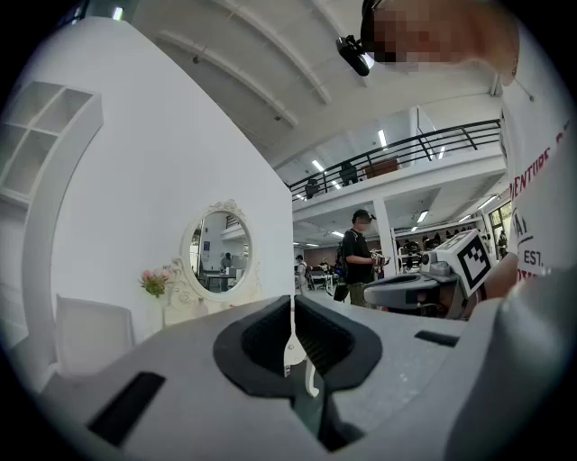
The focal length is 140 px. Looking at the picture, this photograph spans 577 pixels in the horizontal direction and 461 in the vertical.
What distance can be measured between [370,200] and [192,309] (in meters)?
3.333

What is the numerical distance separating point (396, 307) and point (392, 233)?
2.916 meters

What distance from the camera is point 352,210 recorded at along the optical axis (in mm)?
3442

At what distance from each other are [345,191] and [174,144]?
128.41 inches

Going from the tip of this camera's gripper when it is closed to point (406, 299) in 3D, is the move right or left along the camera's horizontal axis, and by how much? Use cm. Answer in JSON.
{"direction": "right", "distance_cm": 14.5}

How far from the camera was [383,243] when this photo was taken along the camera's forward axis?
2383mm

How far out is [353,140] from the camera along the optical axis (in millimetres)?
3936

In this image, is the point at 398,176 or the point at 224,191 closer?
the point at 224,191

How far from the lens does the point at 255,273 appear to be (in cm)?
104.6

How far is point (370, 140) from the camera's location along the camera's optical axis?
12.513 feet

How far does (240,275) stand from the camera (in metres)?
0.982

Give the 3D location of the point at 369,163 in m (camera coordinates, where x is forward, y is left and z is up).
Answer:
(2.967, -2.011, 1.686)

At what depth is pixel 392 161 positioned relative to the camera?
272.6cm

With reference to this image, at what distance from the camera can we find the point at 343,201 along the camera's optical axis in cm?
316.6

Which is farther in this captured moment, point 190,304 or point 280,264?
point 280,264

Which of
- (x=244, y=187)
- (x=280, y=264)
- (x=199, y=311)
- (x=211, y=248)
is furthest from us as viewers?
(x=280, y=264)

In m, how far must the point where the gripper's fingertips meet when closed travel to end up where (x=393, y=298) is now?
0.145

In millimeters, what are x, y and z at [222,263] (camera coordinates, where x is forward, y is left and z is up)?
(893, 478, -239)

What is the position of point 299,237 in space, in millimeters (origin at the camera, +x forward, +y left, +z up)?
(5495, -407, -307)

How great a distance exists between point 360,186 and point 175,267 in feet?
11.202

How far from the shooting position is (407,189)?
2.231m

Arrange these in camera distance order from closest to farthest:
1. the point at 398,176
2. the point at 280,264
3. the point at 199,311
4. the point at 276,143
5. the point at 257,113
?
the point at 199,311 < the point at 280,264 < the point at 398,176 < the point at 257,113 < the point at 276,143

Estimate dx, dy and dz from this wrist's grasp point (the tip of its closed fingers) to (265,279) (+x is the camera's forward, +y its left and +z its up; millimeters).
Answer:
(1007, 215, -375)

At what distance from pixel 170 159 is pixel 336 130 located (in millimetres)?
4463

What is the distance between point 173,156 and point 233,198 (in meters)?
0.530

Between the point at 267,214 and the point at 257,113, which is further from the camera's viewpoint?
the point at 257,113

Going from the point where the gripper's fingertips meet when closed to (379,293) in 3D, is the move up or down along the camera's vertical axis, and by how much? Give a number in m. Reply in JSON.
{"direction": "down", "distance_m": 0.037}
